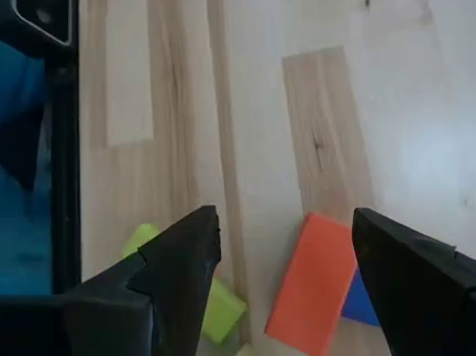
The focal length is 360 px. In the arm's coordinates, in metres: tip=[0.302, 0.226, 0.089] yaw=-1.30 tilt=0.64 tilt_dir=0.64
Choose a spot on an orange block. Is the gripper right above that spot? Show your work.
Orange block: pixel (312, 286)
Spot straight below the gripper: (309, 228)
Error right in the picture ≈ 0.001 m
Error up in the picture ≈ -0.026 m
Picture right, in the arm's axes = (cos(yaw), sin(yaw)) = (cos(-1.30), sin(-1.30)) = (0.267, -0.964)
Picture up, in the arm's axes = (-sin(yaw), cos(yaw)) = (0.964, 0.267)
Move = error right × picture right + error up × picture up = 0.001 × (0.267, -0.964) + (-0.026) × (0.964, 0.267) = (-0.025, -0.008) m
Goal = tip + move = (0.302, 0.226) + (-0.025, -0.008) = (0.277, 0.218) m
Length of the move = √((-0.025)² + (-0.008)²) = 0.026 m
Lined up (within 0.02 m)? 0.026 ≥ 0.02, so no
